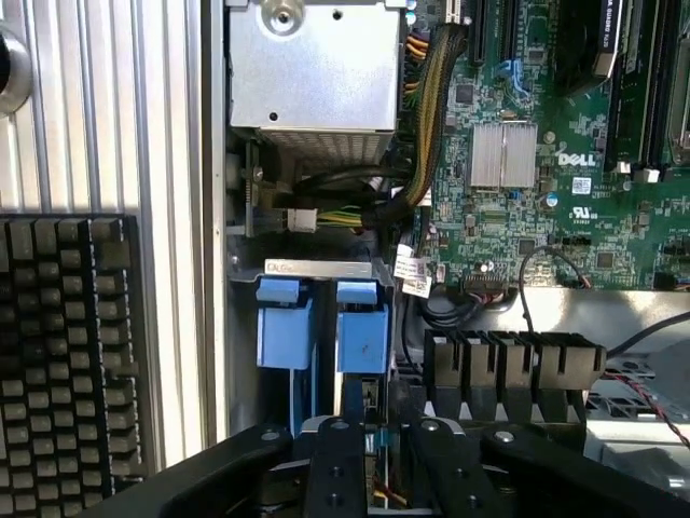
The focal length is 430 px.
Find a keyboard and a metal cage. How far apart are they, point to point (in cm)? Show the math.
Keyboard: pixel (65, 356), depth: about 32.0 cm
Metal cage: pixel (313, 64), depth: about 15.7 cm
Difference in the image plane: about 24.8 cm
Depth difference = 32.0 - 15.7 = 16.3 cm
Distance = sqrt(difference in the image plane^2 + depth difference^2) = sqrt(24.8^2 + 16.3^2) = 29.7 cm
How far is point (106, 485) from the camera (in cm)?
33.3
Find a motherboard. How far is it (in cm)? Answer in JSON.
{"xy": [539, 183], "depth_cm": 30.4}
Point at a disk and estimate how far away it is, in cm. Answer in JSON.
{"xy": [362, 329], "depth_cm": 18.0}
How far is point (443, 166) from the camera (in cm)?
30.5
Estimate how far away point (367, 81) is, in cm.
15.7
